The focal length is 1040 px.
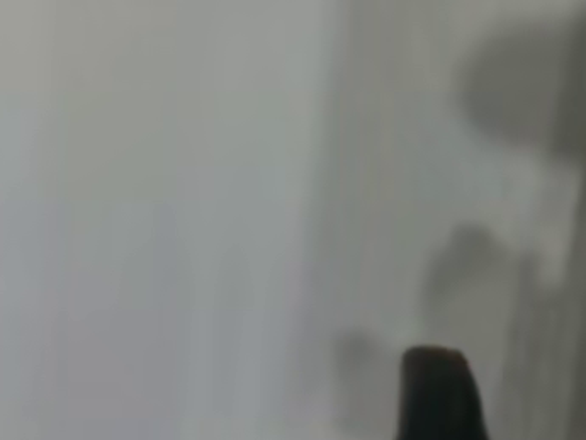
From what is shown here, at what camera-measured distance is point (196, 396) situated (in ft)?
0.80

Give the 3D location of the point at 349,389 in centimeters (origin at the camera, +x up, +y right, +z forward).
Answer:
(-3.8, 1.3, 23.4)

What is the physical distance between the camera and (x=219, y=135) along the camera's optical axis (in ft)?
0.77

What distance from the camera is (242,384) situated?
24.1cm

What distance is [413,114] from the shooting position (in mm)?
220

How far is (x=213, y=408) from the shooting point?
0.24 metres

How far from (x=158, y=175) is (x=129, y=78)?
2.3cm

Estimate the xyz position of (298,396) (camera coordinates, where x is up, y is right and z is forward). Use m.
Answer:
(-0.040, 0.001, 0.238)

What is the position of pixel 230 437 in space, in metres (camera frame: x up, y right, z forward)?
(-0.050, -0.015, 0.244)

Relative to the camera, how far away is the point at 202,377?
244 millimetres

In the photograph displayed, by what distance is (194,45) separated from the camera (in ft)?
0.76

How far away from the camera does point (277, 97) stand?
228mm

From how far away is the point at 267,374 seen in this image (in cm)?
23.9
